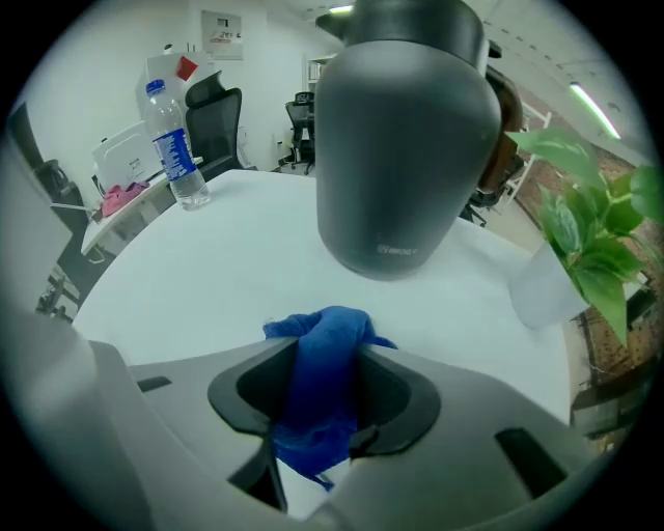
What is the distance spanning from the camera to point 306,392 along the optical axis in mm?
79

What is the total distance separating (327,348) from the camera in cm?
9.4

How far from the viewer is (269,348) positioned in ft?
0.25

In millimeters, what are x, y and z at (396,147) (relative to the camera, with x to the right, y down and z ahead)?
(34, -59, 67)

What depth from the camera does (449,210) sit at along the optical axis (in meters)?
0.09

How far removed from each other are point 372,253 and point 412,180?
0.06m

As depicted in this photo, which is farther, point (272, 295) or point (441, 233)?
point (272, 295)

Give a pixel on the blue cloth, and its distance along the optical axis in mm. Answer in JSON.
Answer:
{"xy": [323, 342], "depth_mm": 96}

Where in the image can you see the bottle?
(177, 146)

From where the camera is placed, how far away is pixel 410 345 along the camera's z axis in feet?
0.37

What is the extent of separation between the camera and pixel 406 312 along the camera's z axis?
0.13 metres

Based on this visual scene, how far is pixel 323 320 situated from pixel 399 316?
7.0 centimetres

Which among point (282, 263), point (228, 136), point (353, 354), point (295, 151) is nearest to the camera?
point (353, 354)

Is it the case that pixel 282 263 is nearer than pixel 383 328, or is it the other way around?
pixel 383 328

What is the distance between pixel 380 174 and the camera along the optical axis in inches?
3.15

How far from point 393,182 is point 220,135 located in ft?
3.74

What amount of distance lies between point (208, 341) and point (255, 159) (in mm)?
2369

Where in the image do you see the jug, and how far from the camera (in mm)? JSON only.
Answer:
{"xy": [405, 135], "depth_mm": 61}

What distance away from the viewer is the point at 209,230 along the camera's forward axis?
19.7 cm

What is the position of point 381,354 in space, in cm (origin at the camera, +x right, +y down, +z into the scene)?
(2.8, 5.1, 7.7)
